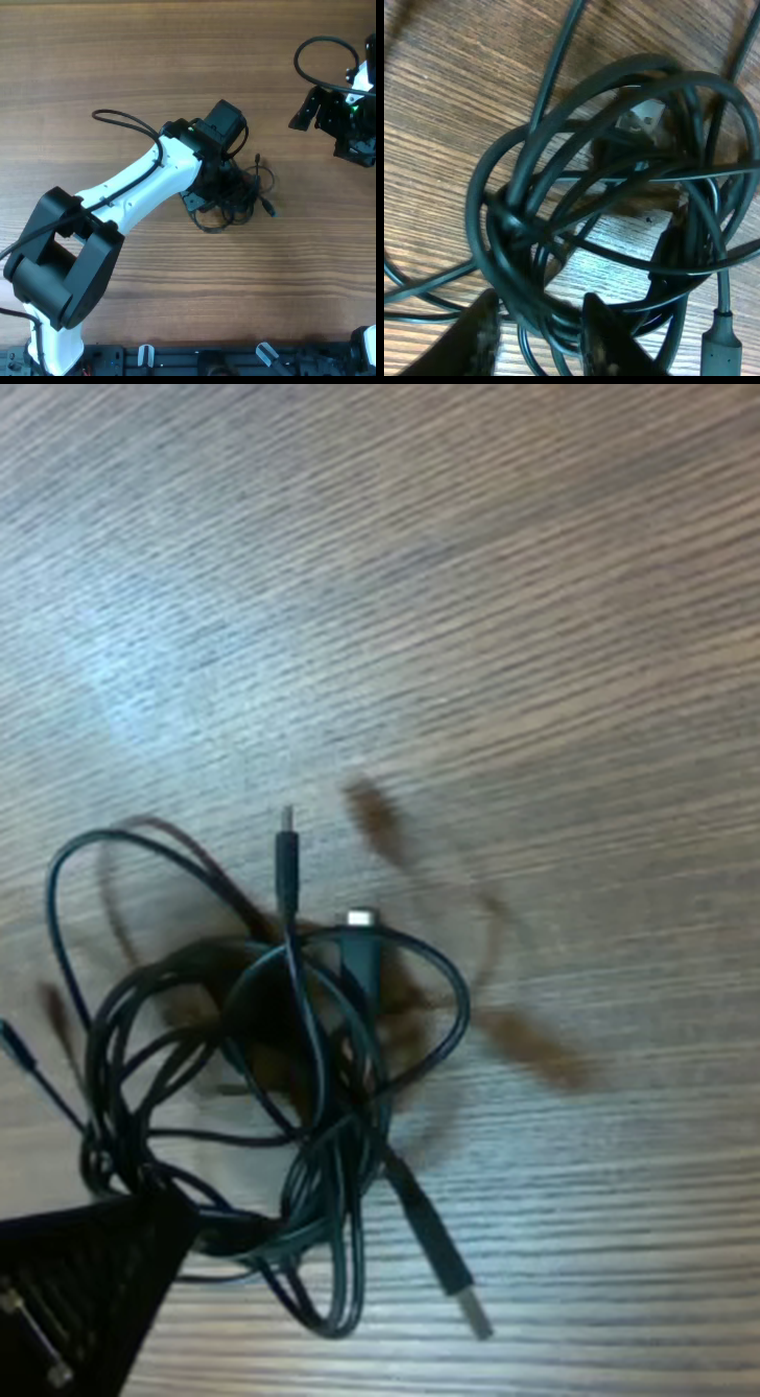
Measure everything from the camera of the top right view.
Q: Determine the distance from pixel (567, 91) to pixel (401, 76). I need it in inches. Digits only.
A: 1.9
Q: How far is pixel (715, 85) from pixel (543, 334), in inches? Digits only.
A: 3.9
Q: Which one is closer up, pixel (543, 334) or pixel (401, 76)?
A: pixel (401, 76)
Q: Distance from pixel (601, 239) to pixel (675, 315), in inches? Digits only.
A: 1.7
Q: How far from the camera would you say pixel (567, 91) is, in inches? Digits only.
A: 4.2
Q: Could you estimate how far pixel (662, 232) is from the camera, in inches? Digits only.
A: 6.2
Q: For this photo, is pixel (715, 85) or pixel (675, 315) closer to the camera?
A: pixel (715, 85)
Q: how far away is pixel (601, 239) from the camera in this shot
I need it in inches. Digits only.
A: 5.9
